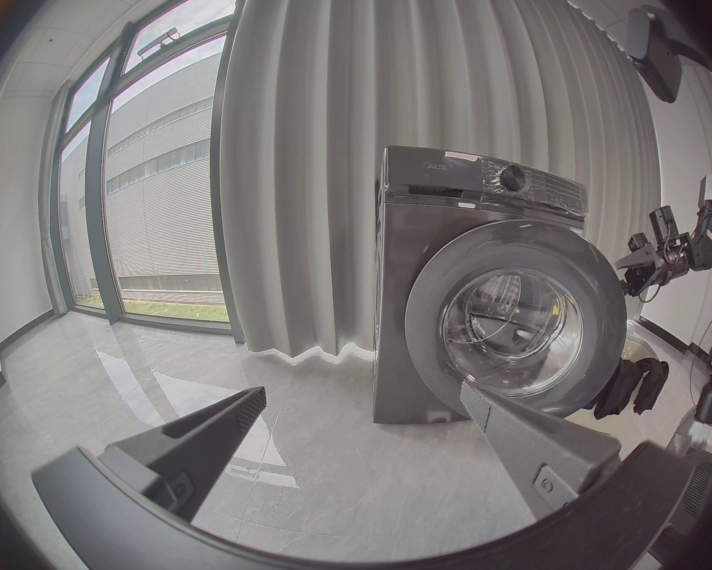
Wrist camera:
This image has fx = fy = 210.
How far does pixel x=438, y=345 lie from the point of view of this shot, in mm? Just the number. 490
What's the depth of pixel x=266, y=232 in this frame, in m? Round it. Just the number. 0.81
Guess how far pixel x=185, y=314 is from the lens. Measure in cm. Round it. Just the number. 129
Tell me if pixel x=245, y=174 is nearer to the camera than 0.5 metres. No.
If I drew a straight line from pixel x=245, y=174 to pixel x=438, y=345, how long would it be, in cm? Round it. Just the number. 96
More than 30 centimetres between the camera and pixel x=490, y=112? Yes.
